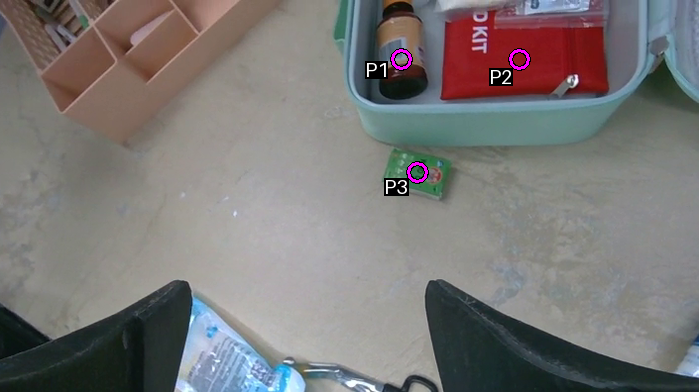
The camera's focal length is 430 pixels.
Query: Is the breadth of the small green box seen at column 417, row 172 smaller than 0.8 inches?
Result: nope
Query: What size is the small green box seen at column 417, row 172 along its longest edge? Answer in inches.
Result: 2.2 inches
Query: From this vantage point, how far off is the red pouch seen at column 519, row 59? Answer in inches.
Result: 14.8 inches
